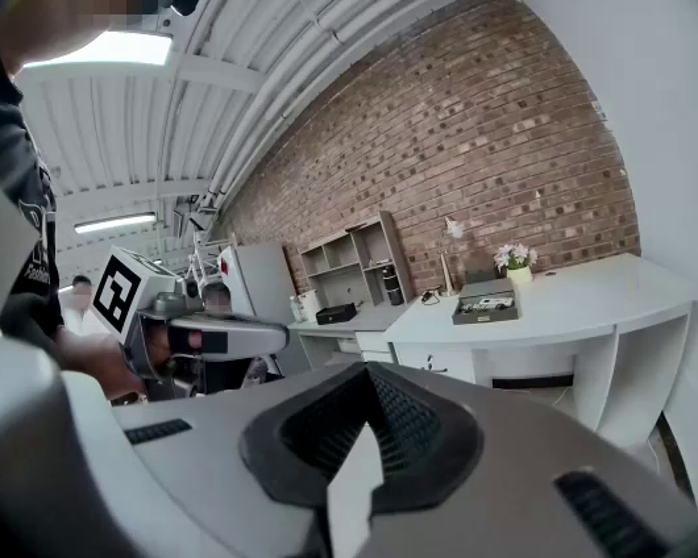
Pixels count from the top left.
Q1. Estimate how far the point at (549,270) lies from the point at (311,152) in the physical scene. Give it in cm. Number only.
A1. 195.1

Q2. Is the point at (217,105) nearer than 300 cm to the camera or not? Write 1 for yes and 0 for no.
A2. 1

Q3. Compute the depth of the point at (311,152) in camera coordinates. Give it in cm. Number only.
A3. 156.7

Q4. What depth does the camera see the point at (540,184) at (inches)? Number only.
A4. 26.4

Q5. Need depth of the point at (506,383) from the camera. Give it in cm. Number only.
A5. 92.9

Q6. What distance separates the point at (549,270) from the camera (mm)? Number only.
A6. 746

